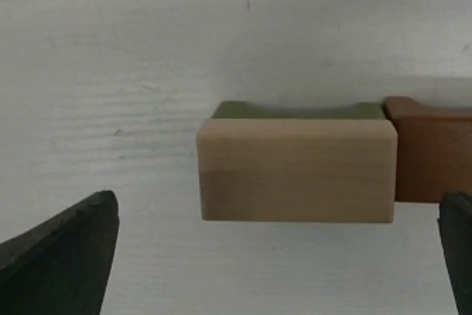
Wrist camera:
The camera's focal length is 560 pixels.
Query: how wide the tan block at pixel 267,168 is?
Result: Best guess: 3.1cm.
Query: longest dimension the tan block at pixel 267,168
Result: Approximately 5.7cm.
